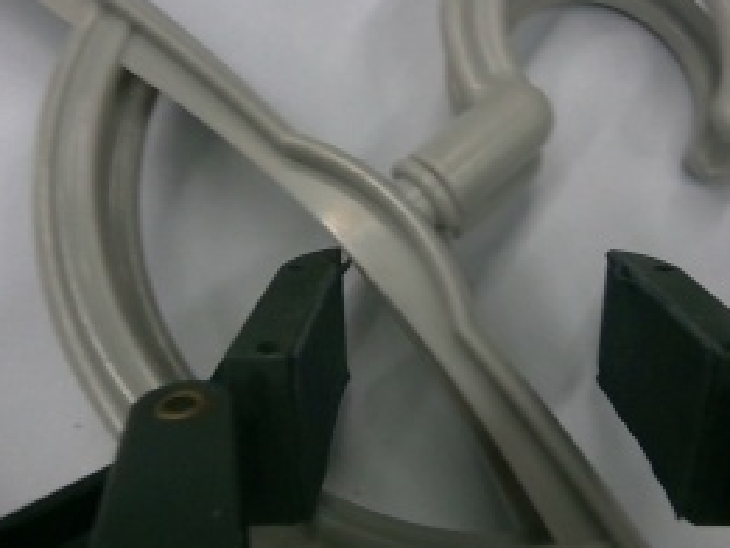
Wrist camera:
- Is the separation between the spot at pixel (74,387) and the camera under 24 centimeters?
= Yes
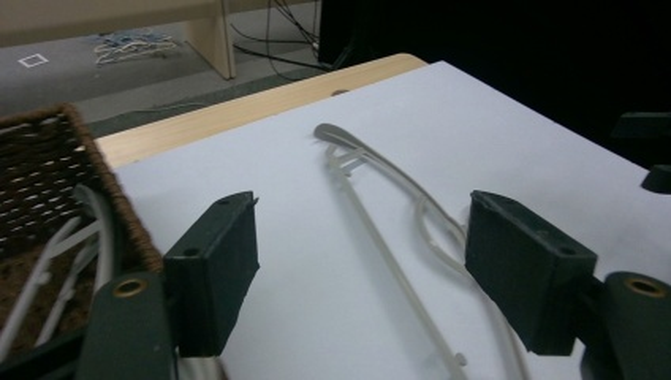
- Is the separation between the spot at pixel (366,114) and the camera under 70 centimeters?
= Yes
